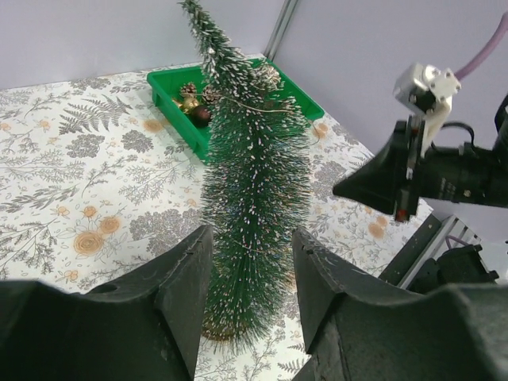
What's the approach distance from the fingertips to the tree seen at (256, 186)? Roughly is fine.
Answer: 8 centimeters
